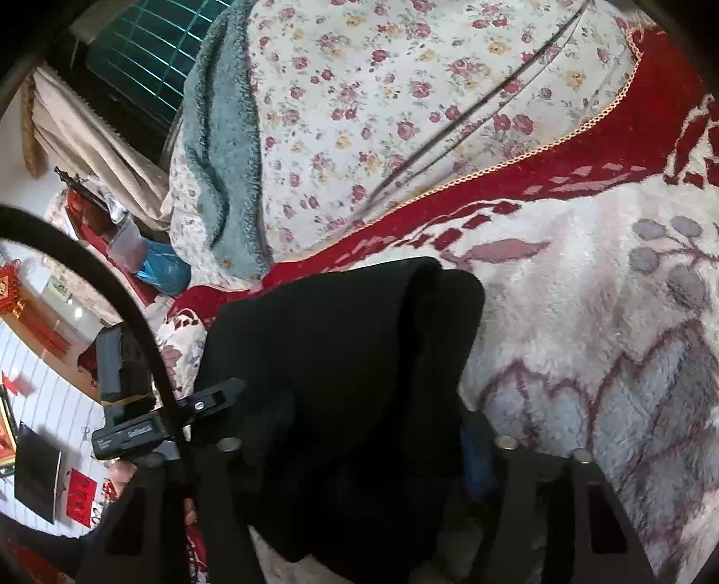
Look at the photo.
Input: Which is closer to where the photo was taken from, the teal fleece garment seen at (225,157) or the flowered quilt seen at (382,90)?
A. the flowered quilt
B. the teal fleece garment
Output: A
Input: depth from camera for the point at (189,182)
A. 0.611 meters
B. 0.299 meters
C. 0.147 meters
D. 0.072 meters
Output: A
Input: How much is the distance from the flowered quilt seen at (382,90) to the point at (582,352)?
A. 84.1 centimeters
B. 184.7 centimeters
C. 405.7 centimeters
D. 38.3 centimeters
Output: D
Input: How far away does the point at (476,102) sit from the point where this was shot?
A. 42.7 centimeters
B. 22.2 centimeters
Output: B
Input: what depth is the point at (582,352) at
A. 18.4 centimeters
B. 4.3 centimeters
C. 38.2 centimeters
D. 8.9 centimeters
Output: D
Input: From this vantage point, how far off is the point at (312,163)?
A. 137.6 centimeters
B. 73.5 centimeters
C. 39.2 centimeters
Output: C
